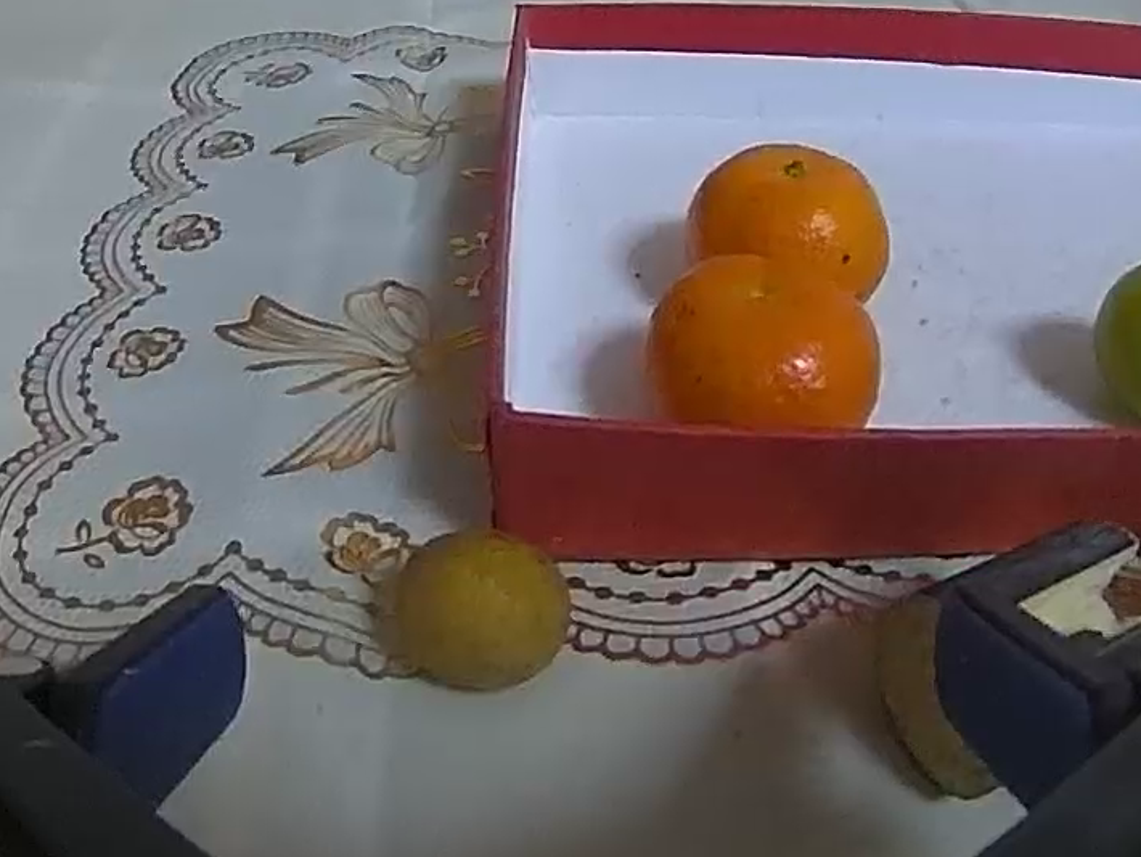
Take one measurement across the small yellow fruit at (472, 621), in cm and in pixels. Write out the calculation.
Physical size ≈ 2.5 cm
Edge pixels: (472, 528), (472, 690)
Size in pixels = 690 - 528 = 162 px
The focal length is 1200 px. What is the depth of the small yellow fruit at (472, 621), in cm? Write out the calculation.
Depth = focal length · physical size / size in pixels = 1200 · 2.5 / 162 = 18.5 cm
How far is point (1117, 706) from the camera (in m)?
0.095
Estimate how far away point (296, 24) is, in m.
0.417
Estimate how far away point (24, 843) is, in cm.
7.1
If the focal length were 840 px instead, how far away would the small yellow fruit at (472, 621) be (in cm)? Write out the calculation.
Depth = focal length · physical size / size in pixels = 840 · 2.5 / 162 = 13.0 cm
